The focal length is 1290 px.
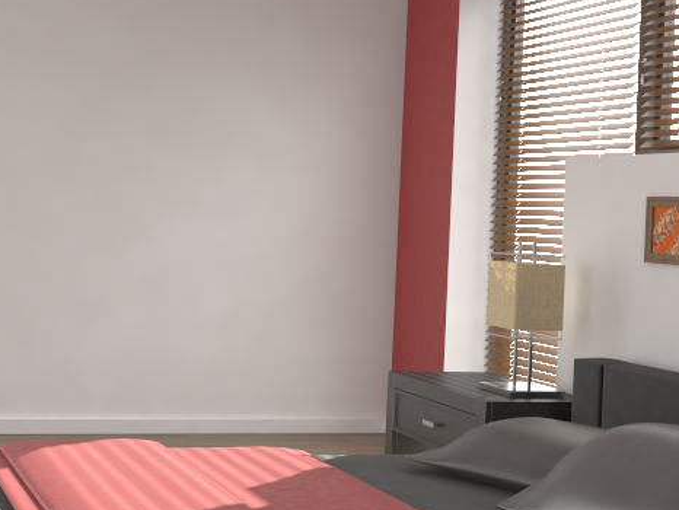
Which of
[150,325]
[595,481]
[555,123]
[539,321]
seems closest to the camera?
[595,481]

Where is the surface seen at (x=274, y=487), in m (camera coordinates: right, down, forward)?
(-0.15, 0.53, 3.00)

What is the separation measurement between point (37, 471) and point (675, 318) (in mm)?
1986

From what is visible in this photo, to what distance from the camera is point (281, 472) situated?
316 cm

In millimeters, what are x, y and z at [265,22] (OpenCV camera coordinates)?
(-321, -1021, 5641)

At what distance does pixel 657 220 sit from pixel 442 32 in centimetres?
184

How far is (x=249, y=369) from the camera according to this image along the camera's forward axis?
18.7 ft

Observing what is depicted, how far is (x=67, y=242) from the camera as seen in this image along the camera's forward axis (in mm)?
5349

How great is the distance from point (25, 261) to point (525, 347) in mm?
2053

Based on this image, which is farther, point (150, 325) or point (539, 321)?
point (150, 325)

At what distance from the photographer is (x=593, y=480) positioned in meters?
2.87

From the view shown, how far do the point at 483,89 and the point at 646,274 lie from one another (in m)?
1.64

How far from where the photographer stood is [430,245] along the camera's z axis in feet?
18.5

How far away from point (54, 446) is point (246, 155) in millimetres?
2651

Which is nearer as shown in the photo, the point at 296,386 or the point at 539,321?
the point at 539,321

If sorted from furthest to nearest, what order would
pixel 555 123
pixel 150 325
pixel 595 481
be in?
pixel 150 325
pixel 555 123
pixel 595 481

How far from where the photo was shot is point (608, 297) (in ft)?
14.0

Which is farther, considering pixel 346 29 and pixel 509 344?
pixel 346 29

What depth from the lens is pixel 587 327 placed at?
4.36m

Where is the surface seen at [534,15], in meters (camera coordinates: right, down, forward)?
(0.79, -0.98, 5.36)

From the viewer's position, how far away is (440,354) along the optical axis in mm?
5516

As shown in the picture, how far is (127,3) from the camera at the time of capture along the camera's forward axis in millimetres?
5400

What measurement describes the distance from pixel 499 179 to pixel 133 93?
5.16ft
